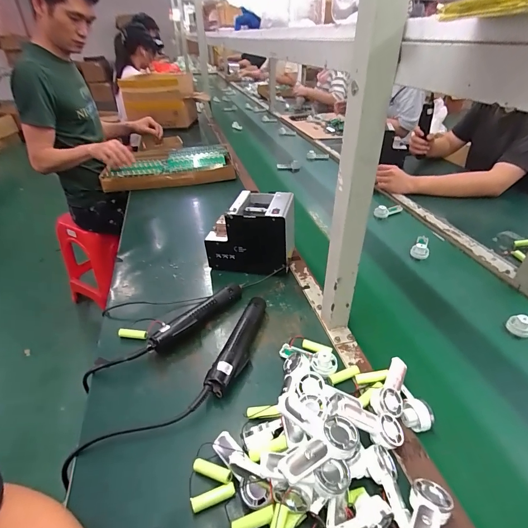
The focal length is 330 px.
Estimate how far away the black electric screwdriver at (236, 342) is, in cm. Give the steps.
Edges: (265, 303), (212, 392)
Physical span across the view ≈ 17.8 cm
Span in pixels = √((265 - 212)² + (392 - 303)²) = 104 px
Distance from the camera = focal length · physical span / span in pixels = 330 · 17.8 / 104 = 56.5 cm
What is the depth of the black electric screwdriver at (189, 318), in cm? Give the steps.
Edges: (152, 348), (241, 288)
Physical span across the view ≈ 20.0 cm
Span in pixels = √((241 - 152)² + (348 - 288)²) = 107 px
Distance from the camera = focal length · physical span / span in pixels = 330 · 20.0 / 107 = 61.7 cm
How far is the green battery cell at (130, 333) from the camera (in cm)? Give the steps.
Edges: (117, 332), (147, 335)
Physical span across the view ≈ 5.3 cm
Span in pixels = √((147 - 117)² + (335 - 332)²) = 30 px
Distance from the camera = focal length · physical span / span in pixels = 330 · 5.3 / 30 = 58.3 cm
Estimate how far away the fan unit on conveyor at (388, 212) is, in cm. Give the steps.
Edges: (373, 211), (402, 211)
Physical span across the view ≈ 8.8 cm
Span in pixels = 402 - 373 = 29 px
Distance from the camera = focal length · physical span / span in pixels = 330 · 8.8 / 29 = 100.1 cm
